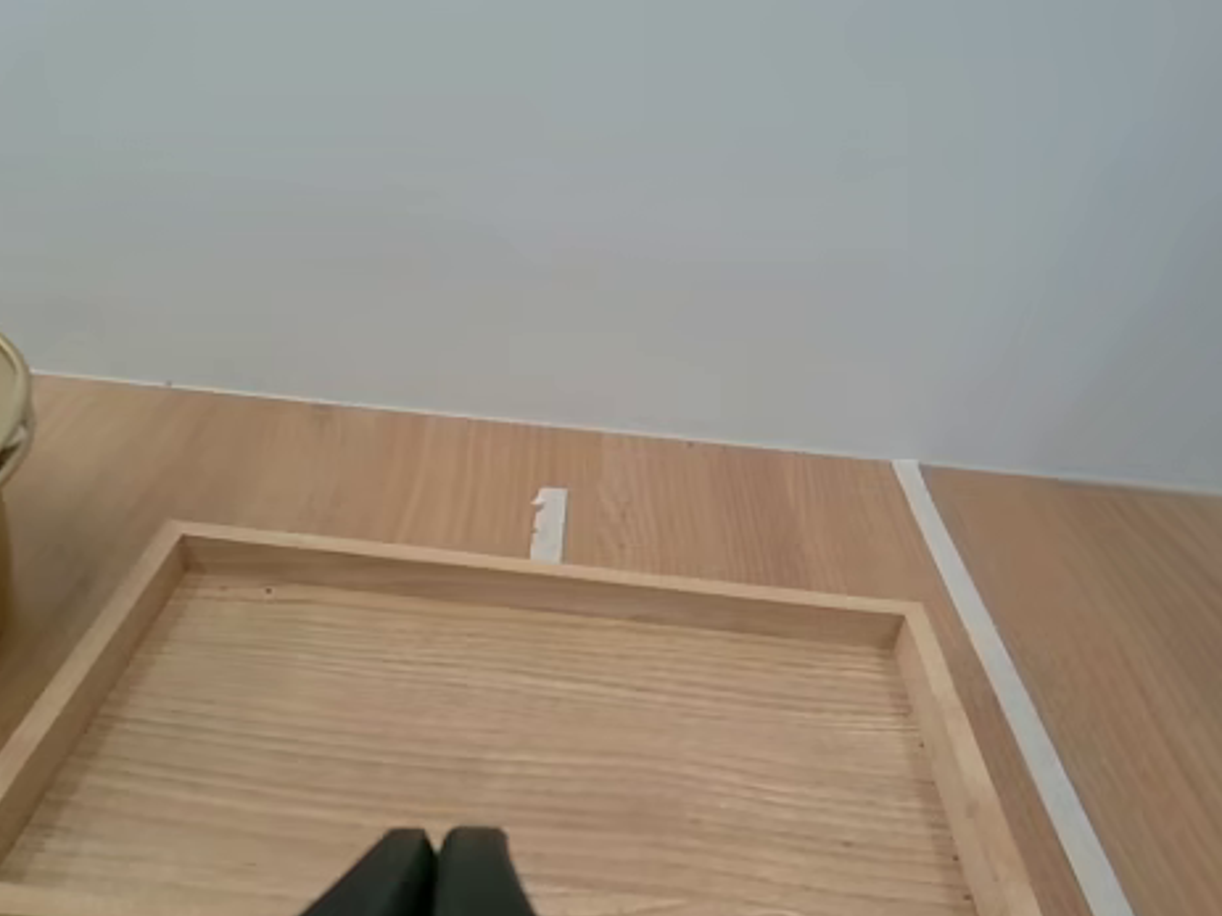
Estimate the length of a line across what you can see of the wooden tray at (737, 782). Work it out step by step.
Actual size: about 26.1 cm
Edges: (8, 742), (1015, 853)
Apparent size = sqrt((1015 - 8)^2 + (853 - 742)^2) = 1013 px
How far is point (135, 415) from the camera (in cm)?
46.1
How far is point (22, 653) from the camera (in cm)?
32.5
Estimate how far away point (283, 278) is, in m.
0.454
